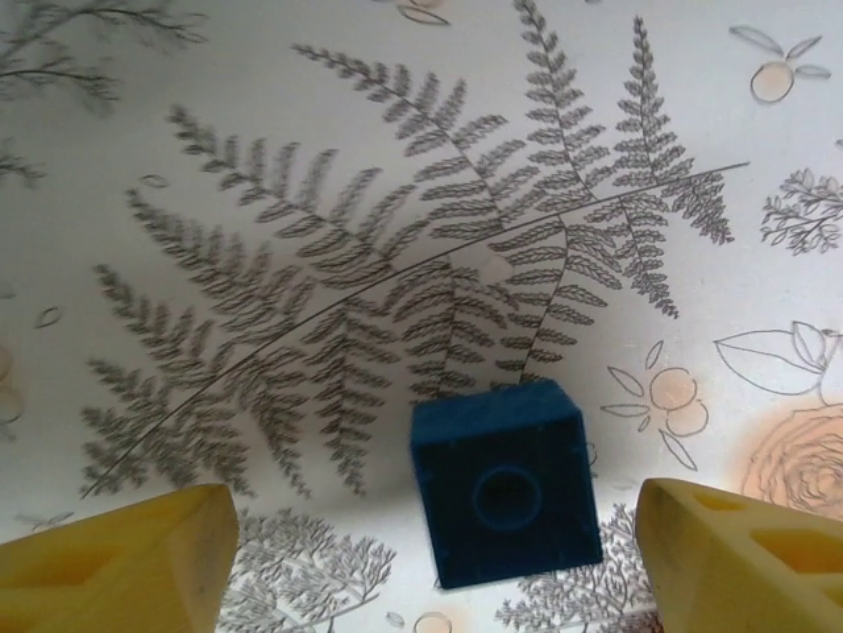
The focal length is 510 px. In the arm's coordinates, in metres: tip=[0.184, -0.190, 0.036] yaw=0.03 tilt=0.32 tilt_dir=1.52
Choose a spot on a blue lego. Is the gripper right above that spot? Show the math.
Blue lego: pixel (507, 495)
Going straight down, the gripper lands at: (435, 501)
Gap right in the picture ≈ 0.014 m
Gap up in the picture ≈ 0.000 m
Picture right, in the arm's axes = (cos(yaw), sin(yaw)) = (cos(0.03), sin(0.03)) = (1.000, 0.030)
Picture up, in the arm's axes = (-sin(yaw), cos(yaw)) = (-0.030, 1.000)
Move = gap right * picture right + gap up * picture up = 0.014 * (1.000, 0.030) + 0.000 * (-0.030, 1.000) = (0.014, 0.000) m
New position = tip + move = (0.184, -0.190) + (0.014, 0.000) = (0.198, -0.190) m
Length of the move = sqrt(0.014^2 + 0.000^2) = 0.014 m
Lined up (within 0.02 m)? 0.014 < 0.02, so yes
